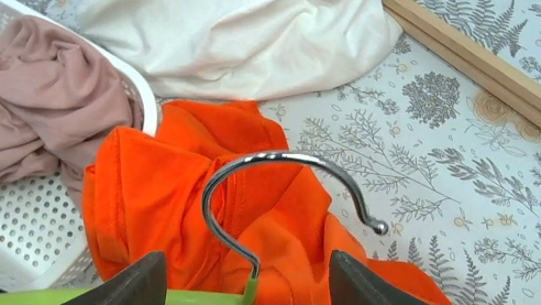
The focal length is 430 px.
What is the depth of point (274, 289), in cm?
16.5
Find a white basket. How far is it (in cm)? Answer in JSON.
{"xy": [22, 240], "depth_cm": 43.3}
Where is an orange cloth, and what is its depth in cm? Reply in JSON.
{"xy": [144, 182], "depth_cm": 32.6}
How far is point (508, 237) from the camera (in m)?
0.39
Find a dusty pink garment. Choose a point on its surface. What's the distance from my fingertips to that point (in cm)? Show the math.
Where the fingertips would meet: at (247, 262), depth ≈ 14.9 cm
Dusty pink garment: at (29, 107), depth ≈ 38.4 cm
Forward = object depth - fingertip depth = 38.4 - 14.9 = 23.5 cm
Right of the fingertips ≈ -19.8 cm
Down from the fingertips ≈ -10.8 cm
Distance = √(forward² + right² + down²) = √(23.5² + (-19.8)² + (-10.8)²) = 32.6 cm
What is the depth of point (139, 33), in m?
0.46
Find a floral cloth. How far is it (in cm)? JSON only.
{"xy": [490, 206], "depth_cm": 40.2}
